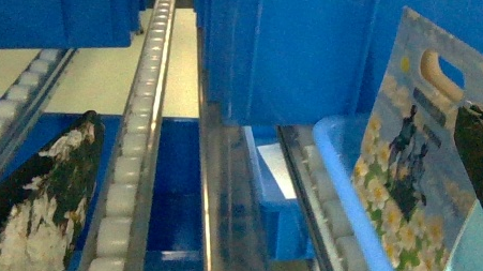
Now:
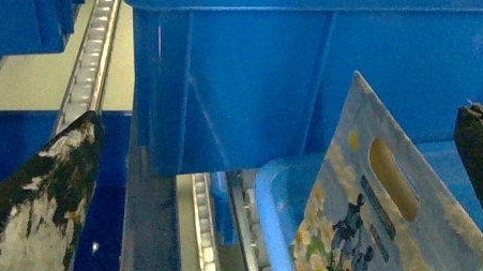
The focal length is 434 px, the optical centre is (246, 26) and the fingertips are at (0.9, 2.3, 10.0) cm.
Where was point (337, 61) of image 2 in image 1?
[386, 20]
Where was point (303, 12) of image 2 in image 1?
out of view
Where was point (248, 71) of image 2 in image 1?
[309, 25]
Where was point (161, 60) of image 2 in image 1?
[238, 10]
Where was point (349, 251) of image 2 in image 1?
[405, 159]
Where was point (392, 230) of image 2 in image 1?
[443, 118]
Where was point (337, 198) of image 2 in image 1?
[392, 119]
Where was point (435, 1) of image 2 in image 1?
out of view
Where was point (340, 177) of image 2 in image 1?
[393, 100]
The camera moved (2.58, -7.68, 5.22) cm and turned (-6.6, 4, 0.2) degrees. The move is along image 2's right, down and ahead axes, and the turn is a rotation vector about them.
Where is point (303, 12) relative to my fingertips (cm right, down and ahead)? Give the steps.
Match in image 1: out of view, so can't triangulate
Depth ≈ 29.3 cm
Right of the camera = (x − centre x) × depth / focal length = (303 − 246) × 29.3 / 434 = 3.8 cm
Down from the camera = (y − centre y) × depth / focal length = (12 − 26) × 29.3 / 434 = -0.9 cm
Offset = (right, down, depth) − fingertips = (3.8, -0.9, 29.3) − (0.9, 2.3, 10.0) = (2.9, -3.2, 19.3) cm
Between the fingers? no
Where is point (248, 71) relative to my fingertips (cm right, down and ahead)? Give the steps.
Match in image 1: (309, 25)
Lens distortion: small
Corrected for the turn = (309, 25) rotated by (6.6, -4, -0.2) degrees = (279, -25)
Parallax in y = -25 − 71 = -96 px
Pixels from centre = -25 − 26 = -51 px
Depth = (focal length × move down − pixels from centre × move ahead) / parallax = (434 × (-7.68) − (-51) × 5.22) / (-96) = (-3333.12 − (-266.22)) / (-96) = -3066.9 / (-96) = 31.9 cm
Right of the camera = (x − centre x) × depth / focal length = (248 − 246) × 31.9 / 434 = 0.1 cm
Down from the camera = (y − centre y) × depth / focal length = (71 − 26) × 31.9 / 434 = 3.3 cm
Offset = (right, down, depth) − fingertips = (0.1, 3.3, 31.9) − (0.9, 2.3, 10.0) = (-0.8, 1.0, 21.9) cm
Between the fingers? no
